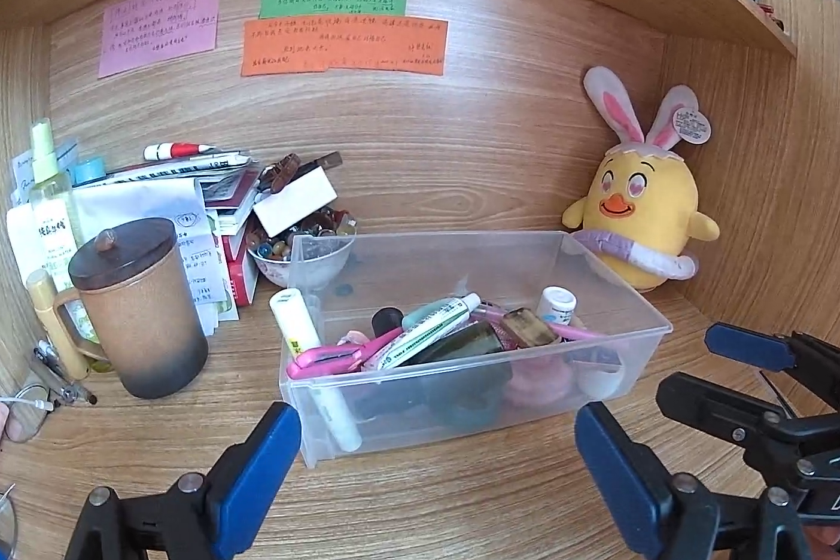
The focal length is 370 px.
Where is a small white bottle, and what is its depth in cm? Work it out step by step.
Position in the image: (556, 304)
Opposite edges: (539, 298), (574, 312)
Size in pixels = √((574 - 539)² + (312 - 298)²) = 38 px
Real size ≈ 3.0 cm
Distance = focal length × real size / size in pixels = 370 × 3.0 / 38 = 29.2 cm
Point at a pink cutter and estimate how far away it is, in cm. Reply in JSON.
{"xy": [323, 361], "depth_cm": 16.2}
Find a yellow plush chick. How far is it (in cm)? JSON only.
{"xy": [639, 215], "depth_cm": 34.7}
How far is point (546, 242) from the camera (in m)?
0.349
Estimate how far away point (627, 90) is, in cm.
38.8
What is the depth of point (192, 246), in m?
0.250
